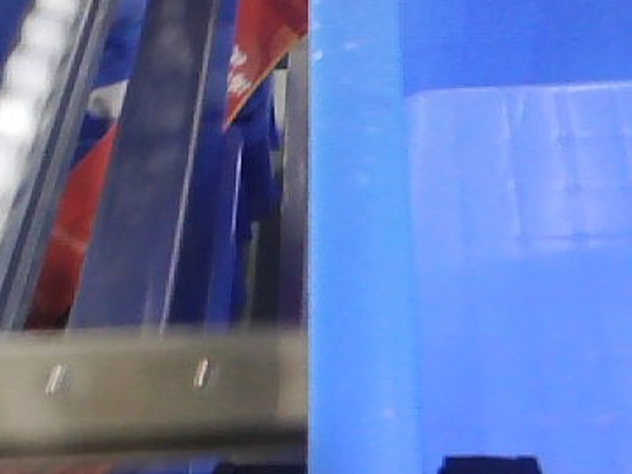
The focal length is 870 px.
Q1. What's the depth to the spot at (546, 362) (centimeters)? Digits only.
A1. 28.1

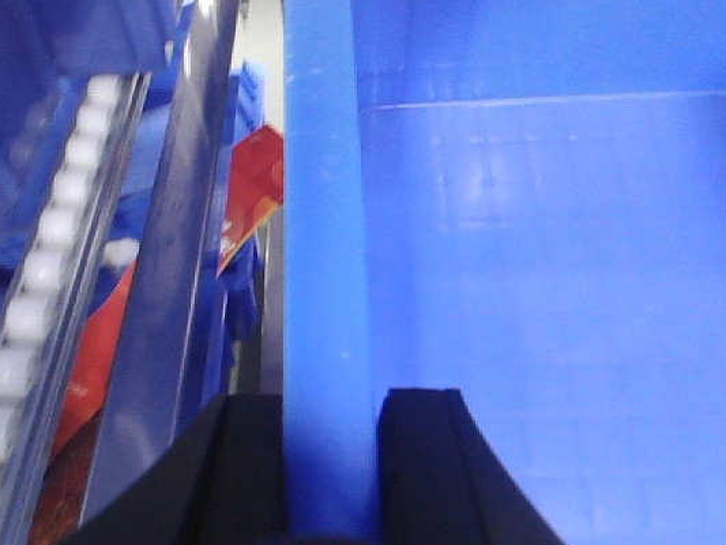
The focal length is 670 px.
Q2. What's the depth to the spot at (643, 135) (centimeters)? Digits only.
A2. 32.7

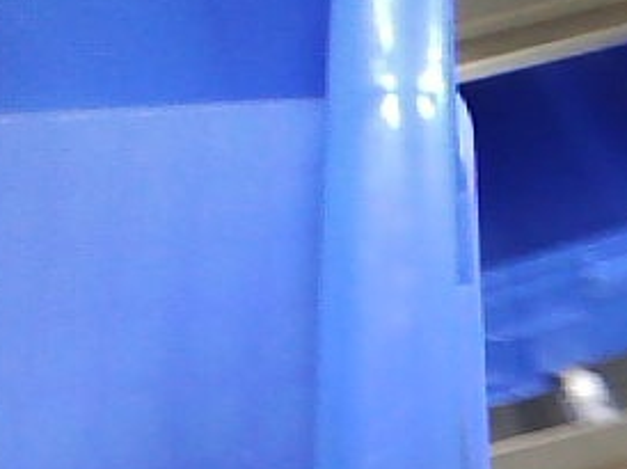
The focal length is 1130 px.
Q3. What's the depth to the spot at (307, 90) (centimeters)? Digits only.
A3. 34.6

